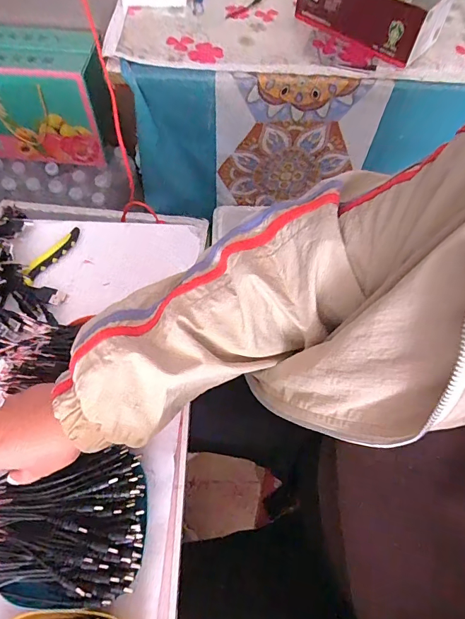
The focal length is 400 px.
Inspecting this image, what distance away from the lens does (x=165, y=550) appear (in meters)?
0.383

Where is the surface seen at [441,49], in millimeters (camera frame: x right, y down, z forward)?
(401, -502, 793)

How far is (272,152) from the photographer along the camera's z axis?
0.852 m

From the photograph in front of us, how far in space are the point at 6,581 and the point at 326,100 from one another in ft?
2.728

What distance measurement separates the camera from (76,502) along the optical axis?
35.8cm

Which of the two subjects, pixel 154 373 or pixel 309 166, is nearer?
pixel 154 373

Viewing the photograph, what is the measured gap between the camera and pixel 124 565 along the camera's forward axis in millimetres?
341

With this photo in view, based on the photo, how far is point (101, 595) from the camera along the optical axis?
0.330m

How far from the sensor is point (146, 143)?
826mm

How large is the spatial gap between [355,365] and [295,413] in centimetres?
10.2

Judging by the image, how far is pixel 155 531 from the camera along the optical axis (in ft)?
1.258

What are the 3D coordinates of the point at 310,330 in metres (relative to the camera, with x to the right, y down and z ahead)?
(0.062, 0.017, 0.321)

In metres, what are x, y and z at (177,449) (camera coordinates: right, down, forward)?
(-0.061, 0.152, 0.425)

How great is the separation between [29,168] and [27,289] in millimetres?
645

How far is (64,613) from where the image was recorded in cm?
33.6

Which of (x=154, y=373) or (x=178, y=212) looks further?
(x=178, y=212)

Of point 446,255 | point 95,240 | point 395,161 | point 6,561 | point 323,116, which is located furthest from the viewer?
point 395,161

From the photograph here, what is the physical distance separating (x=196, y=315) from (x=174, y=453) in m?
0.180

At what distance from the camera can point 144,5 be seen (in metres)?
0.779

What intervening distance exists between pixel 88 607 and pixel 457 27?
108.6 centimetres

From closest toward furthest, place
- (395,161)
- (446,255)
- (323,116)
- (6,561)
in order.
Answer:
(446,255)
(6,561)
(323,116)
(395,161)

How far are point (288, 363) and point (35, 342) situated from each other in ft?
0.888

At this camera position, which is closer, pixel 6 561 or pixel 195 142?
pixel 6 561
